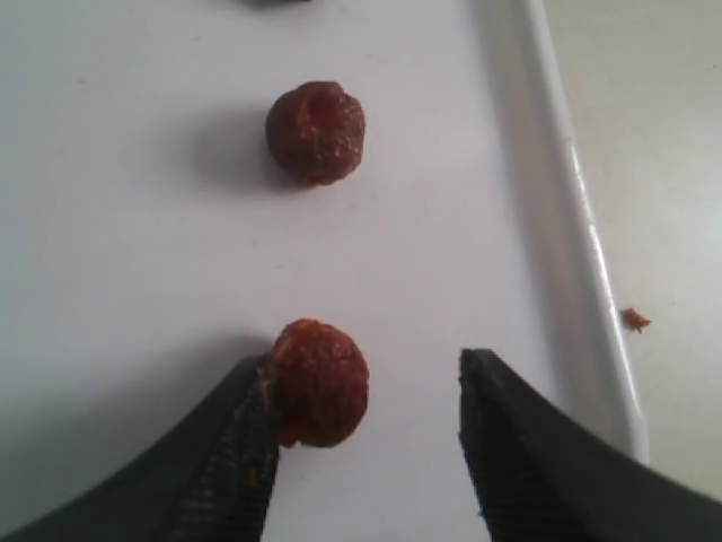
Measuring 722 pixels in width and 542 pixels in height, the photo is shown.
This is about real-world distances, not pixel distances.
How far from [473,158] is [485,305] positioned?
0.147 feet

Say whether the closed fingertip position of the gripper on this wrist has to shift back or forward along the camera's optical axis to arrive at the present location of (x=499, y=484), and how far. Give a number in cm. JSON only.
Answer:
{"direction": "back", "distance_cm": 2.3}

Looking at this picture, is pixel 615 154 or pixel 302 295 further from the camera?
pixel 615 154

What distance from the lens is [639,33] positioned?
0.199 meters

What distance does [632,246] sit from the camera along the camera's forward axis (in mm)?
184

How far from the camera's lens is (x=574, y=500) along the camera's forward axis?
0.212ft

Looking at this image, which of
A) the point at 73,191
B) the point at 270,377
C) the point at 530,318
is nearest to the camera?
the point at 270,377

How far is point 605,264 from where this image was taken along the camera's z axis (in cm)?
17.1

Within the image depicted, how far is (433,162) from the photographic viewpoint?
167 millimetres

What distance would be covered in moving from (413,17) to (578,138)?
0.219 ft

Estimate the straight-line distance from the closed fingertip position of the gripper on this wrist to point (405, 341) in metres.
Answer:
0.038

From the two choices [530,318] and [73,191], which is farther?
[530,318]

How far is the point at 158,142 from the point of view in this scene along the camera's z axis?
0.145 m

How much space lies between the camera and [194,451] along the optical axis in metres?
0.080

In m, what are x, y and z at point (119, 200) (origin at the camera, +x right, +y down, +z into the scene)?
(-0.060, -0.011, 0.140)

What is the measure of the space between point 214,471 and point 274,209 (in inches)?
3.27

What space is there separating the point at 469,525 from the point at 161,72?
147 mm

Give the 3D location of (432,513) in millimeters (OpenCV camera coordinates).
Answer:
(20, 72, 150)

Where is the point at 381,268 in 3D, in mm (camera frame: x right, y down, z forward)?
(6, 6, 157)

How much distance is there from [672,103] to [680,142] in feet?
0.047

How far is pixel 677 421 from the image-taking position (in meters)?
0.178

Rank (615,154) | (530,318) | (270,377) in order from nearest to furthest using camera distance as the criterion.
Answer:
(270,377)
(530,318)
(615,154)

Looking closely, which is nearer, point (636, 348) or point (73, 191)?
point (73, 191)

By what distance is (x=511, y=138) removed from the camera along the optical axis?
17.5cm

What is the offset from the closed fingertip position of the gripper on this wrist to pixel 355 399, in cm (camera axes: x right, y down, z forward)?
(-0.3, 0.3, 0.6)

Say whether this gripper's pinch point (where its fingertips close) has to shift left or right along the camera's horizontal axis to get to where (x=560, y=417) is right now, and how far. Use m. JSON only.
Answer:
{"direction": "right", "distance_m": 0.029}

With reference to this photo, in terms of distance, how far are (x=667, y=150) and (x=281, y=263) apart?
141mm
